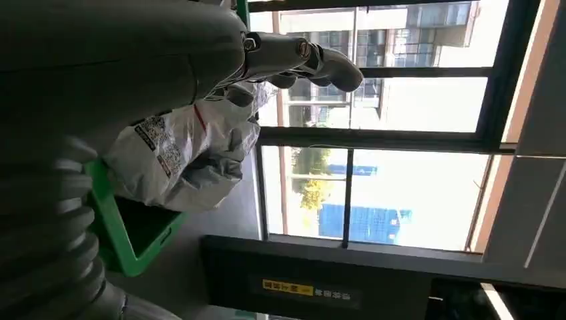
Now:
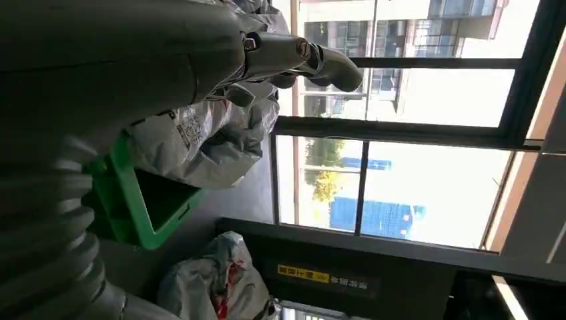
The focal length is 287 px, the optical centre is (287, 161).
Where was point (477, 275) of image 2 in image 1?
[457, 281]
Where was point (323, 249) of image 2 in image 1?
[307, 262]
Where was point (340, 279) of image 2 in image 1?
[324, 292]
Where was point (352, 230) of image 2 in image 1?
[341, 237]
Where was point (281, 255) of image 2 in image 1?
[267, 271]
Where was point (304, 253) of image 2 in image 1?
[288, 267]
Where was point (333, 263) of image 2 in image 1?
[317, 276]
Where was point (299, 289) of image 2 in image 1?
[285, 303]
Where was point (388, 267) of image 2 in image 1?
[370, 277]
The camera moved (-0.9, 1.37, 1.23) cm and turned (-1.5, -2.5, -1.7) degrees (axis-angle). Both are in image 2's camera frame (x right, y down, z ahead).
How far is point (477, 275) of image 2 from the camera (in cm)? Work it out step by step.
In image 1: (457, 281)
Lens distortion: small
Corrected for the turn = (457, 281) rotated by (1.5, 2.5, 1.7) degrees = (469, 281)
Disparity in x = 469 − 477 = -8 px, too small to triangulate
Depth ≈ 39.7 cm
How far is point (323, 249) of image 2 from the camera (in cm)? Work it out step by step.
In image 1: (307, 262)
Lens distortion: small
Corrected for the turn = (307, 262) rotated by (1.5, 2.5, 1.7) degrees = (317, 255)
Disparity in x = 317 − 323 = -6 px, too small to triangulate
Depth ≈ 44.9 cm
